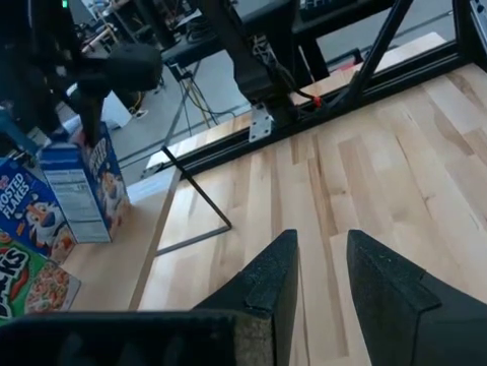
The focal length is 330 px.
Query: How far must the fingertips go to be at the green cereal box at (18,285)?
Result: 0.327 meters in a straight line.
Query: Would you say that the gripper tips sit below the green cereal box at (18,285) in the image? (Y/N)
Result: N.
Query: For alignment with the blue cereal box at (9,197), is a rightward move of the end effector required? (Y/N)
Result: N
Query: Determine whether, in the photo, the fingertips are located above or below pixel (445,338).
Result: In the photo, the fingertips are above pixel (445,338).
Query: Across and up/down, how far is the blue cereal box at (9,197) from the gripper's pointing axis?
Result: You'd move 0.329 meters left and 0.081 meters down.
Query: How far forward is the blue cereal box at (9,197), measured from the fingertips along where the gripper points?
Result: About 0.241 meters along the axis.
